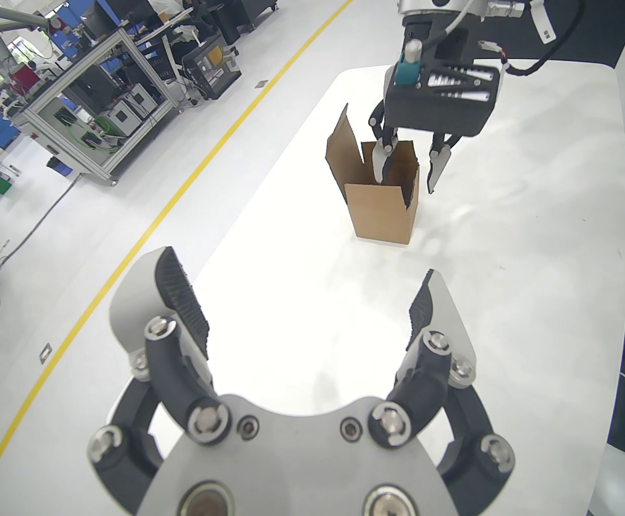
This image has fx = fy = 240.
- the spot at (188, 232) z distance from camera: 1.59 meters
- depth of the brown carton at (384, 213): 0.33 meters
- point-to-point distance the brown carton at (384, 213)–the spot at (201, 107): 2.98 meters
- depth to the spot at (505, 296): 0.30 meters
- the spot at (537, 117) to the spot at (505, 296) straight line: 0.34 meters
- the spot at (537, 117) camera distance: 0.40 meters
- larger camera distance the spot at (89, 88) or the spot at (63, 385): the spot at (89, 88)
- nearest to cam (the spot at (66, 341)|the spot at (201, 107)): the spot at (66, 341)
